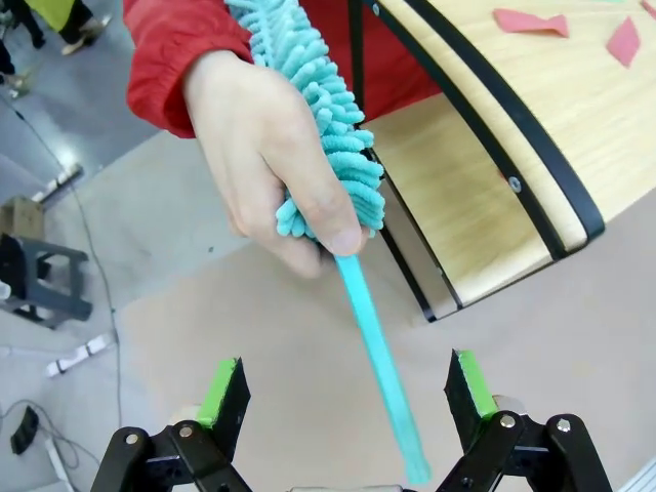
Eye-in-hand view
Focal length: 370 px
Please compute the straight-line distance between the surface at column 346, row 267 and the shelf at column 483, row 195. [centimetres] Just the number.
21.7
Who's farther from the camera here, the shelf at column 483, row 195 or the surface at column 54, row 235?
surface at column 54, row 235
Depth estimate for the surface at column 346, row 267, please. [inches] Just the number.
6.7
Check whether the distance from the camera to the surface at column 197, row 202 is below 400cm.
Yes.
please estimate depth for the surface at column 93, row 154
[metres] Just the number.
1.665
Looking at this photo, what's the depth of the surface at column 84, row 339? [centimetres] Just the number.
142.3
